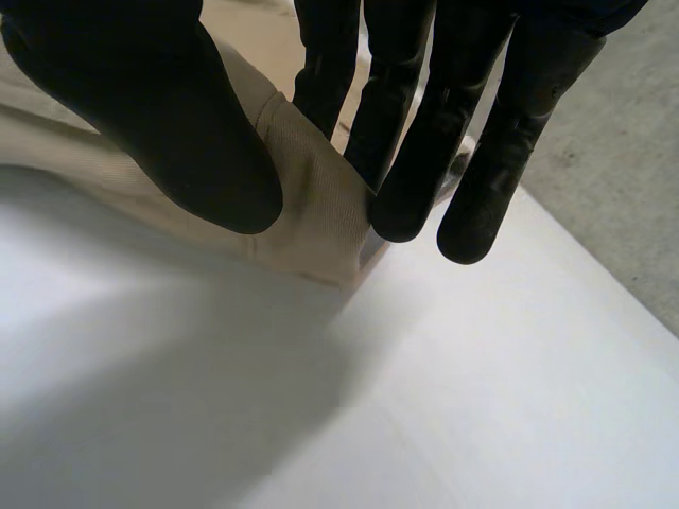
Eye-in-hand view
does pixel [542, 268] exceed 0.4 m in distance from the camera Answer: Yes.
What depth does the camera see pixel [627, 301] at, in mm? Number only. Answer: 566
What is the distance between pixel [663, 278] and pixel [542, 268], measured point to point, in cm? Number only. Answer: 19.5
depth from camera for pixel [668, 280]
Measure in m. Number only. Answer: 0.560
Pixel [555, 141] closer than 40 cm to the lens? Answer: No.
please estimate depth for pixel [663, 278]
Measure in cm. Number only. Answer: 56.4
